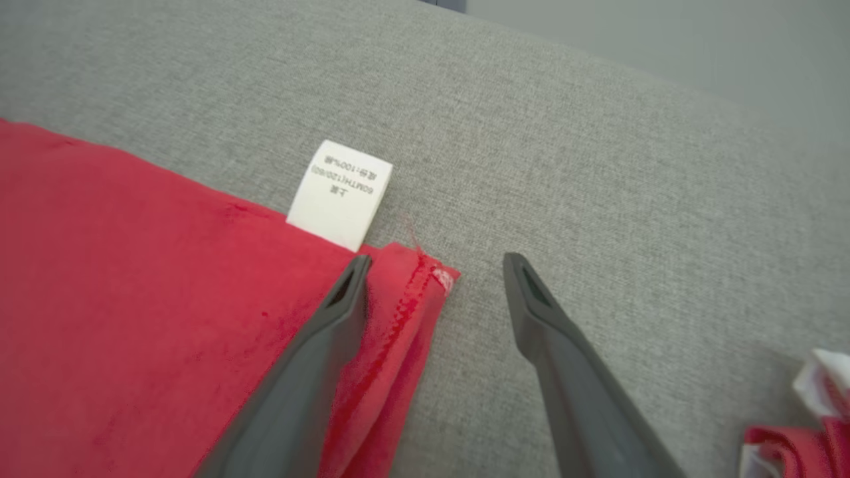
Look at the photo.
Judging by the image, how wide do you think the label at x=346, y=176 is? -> 2.8 cm or so.
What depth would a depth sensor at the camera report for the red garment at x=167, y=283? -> It's 10.1 cm away.
